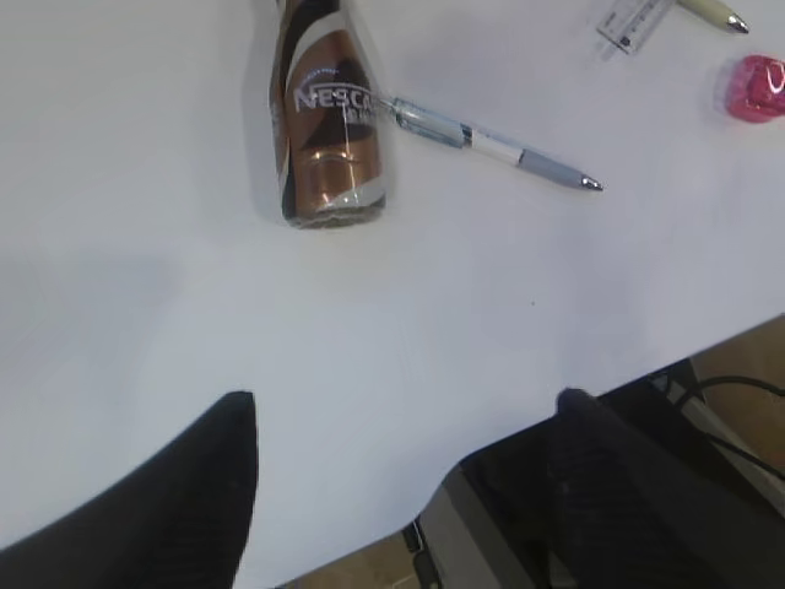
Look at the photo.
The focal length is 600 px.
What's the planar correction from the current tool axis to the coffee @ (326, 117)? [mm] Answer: 38 millimeters left, then 36 millimeters up.
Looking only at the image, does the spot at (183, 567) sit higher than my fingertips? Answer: No.
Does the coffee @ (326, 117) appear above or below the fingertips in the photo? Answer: Above.
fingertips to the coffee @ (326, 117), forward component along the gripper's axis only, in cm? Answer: Approximately 22.0 centimeters.
